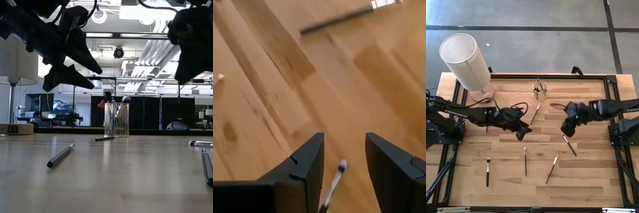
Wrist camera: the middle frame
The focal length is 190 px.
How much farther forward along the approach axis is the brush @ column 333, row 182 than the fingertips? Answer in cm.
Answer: Roughly 8.4 centimeters ahead of the tips.
